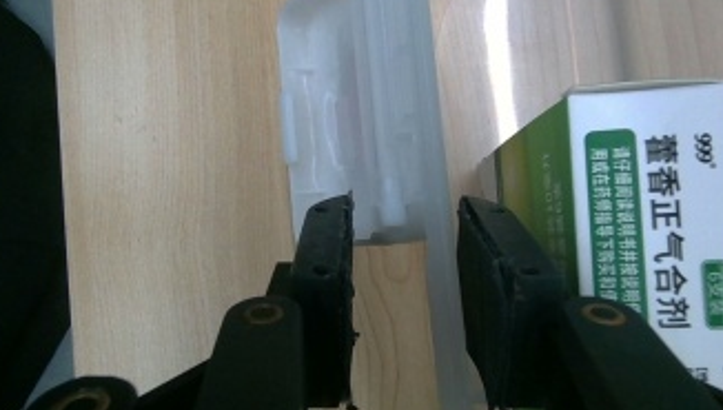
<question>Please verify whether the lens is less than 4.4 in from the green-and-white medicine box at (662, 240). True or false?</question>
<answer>True</answer>
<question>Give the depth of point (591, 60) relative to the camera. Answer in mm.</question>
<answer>~178 mm</answer>
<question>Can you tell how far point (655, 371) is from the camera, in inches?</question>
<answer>~2.2 in</answer>
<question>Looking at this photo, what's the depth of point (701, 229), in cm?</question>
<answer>~8.2 cm</answer>
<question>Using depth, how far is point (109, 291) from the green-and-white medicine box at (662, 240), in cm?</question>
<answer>~18.5 cm</answer>
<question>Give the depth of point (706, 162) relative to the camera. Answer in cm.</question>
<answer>~8.2 cm</answer>
